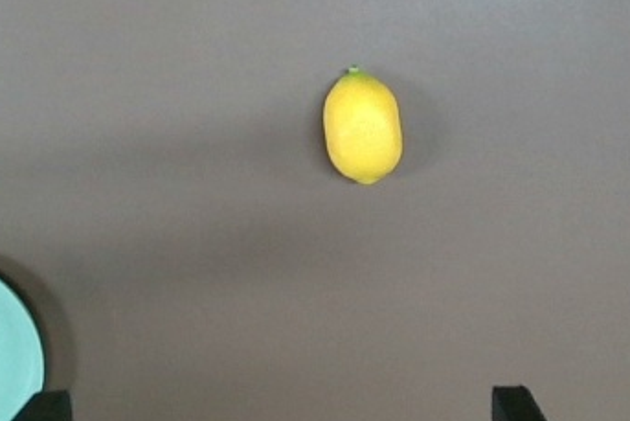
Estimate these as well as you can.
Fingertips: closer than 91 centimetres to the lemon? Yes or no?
yes
